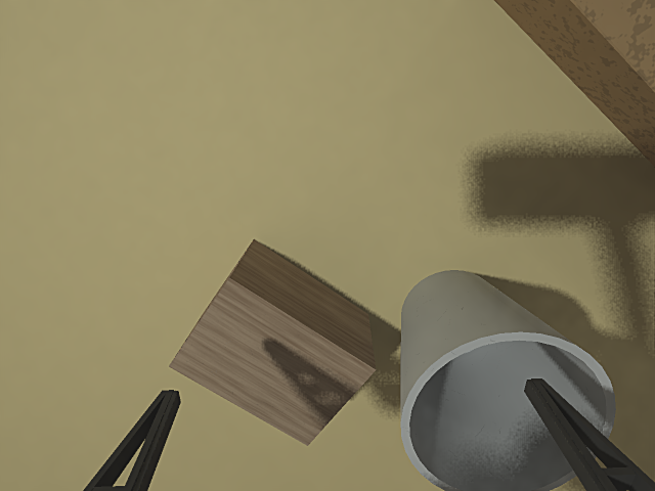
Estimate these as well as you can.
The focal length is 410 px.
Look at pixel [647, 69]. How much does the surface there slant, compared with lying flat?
0°
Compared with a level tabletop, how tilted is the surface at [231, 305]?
0°
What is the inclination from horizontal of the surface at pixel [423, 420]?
82°
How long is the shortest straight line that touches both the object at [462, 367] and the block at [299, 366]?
0.01 meters
